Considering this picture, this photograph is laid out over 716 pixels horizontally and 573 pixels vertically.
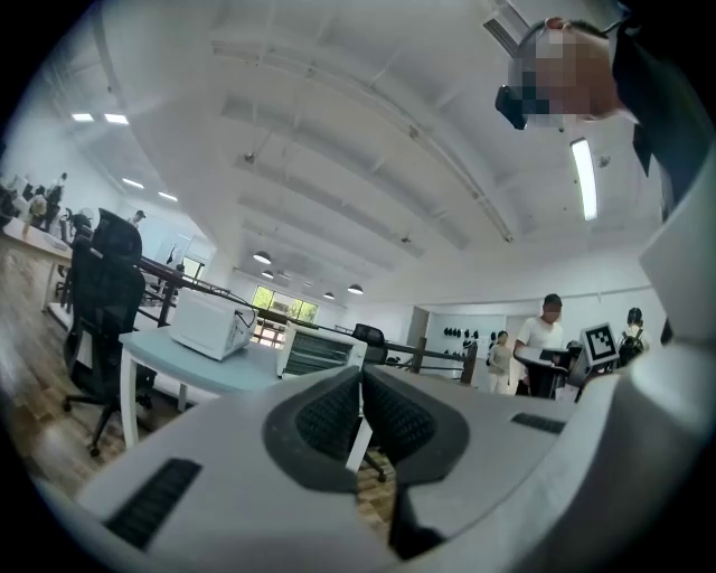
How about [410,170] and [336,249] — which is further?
[336,249]

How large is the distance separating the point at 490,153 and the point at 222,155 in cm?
493.3

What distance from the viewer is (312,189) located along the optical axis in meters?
3.52

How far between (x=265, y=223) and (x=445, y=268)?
5499 mm

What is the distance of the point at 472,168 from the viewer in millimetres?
1767

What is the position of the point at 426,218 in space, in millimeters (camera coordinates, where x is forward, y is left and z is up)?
(3248, -1414, 1364)

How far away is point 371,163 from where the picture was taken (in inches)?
99.00

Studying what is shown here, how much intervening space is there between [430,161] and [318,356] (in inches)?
114.03

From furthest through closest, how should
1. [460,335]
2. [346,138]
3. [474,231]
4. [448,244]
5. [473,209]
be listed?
[460,335] > [448,244] > [474,231] > [473,209] > [346,138]

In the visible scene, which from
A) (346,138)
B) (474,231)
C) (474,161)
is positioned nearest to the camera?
(474,161)

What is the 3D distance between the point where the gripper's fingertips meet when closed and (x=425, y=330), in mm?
6093

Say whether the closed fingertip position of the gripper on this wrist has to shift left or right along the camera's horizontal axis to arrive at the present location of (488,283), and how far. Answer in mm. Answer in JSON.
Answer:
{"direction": "right", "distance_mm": 2755}

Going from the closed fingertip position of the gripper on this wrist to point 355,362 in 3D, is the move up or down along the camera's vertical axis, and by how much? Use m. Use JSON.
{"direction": "down", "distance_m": 0.362}

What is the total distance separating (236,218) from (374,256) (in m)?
4.74

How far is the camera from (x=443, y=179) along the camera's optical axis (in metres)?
2.35

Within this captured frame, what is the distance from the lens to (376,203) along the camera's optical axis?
3.43 meters

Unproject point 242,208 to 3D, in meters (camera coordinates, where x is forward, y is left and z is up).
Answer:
(4.258, 3.530, 2.285)

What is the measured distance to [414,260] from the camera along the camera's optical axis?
517.7 centimetres

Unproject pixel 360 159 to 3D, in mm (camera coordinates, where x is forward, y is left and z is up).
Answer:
(2478, -31, 2115)

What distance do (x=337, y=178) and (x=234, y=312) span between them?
3278 mm

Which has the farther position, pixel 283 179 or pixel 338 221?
pixel 338 221

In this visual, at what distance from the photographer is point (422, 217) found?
320.9 cm

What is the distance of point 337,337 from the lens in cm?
83.0

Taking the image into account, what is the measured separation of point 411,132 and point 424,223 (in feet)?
6.42

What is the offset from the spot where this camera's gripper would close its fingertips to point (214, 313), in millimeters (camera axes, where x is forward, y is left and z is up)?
(463, 613, -72)

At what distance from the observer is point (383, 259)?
5.65 metres

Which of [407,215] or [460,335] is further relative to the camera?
[460,335]
